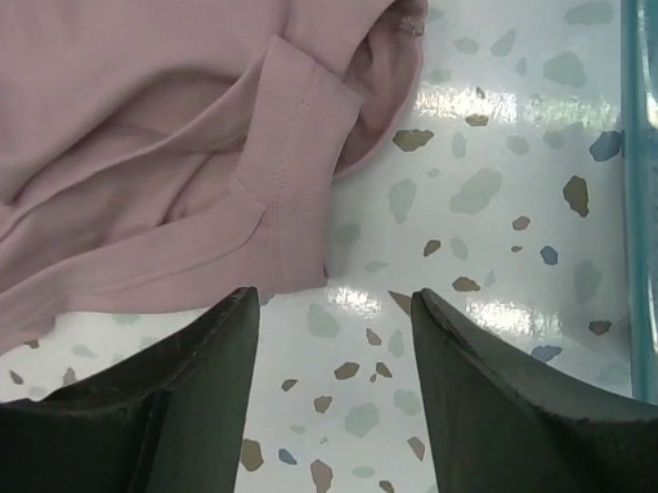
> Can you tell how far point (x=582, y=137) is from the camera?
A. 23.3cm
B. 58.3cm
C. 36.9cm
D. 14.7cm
A
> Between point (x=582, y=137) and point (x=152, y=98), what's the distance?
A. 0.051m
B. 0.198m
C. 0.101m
B
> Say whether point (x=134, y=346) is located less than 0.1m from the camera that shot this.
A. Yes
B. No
B
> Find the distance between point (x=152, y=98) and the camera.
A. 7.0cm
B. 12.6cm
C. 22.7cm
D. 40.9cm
C
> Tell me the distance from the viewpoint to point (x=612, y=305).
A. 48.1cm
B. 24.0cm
B
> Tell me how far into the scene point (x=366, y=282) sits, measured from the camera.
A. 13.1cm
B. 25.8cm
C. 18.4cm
B
